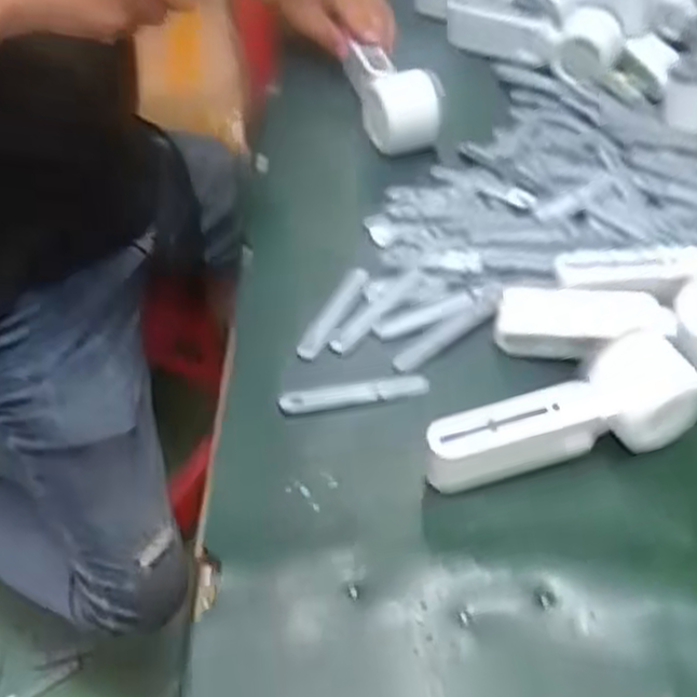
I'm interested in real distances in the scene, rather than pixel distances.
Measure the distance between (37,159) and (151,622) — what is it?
0.52 metres

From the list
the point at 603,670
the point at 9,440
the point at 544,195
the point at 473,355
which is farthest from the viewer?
the point at 9,440

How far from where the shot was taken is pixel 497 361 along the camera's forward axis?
1.842 feet

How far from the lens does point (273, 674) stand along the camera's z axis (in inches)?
16.28

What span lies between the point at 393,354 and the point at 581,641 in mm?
221

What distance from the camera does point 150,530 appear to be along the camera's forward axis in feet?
3.05

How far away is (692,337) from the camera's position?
1.727 ft

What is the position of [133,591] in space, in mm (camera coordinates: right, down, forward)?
(-240, 274, 936)

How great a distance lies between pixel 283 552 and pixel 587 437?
7.59 inches

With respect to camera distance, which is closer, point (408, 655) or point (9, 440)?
point (408, 655)

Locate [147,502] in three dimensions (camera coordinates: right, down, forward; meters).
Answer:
(-0.219, 0.169, 0.920)

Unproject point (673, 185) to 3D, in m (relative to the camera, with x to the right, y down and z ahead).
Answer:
(0.256, -0.126, 0.676)

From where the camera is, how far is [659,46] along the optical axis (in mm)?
896

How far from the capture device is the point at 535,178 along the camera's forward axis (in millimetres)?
685

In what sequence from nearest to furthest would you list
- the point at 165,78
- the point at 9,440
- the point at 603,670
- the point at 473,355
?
the point at 603,670, the point at 473,355, the point at 9,440, the point at 165,78

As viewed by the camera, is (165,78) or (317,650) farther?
(165,78)

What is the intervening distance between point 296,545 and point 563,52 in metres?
0.56

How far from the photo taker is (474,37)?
903 millimetres

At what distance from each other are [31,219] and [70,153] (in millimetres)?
121

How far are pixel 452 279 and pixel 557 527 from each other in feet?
0.68

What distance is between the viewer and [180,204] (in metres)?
0.99

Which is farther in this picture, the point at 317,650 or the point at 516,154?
the point at 516,154

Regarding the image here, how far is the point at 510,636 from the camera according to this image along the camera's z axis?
42.8 centimetres
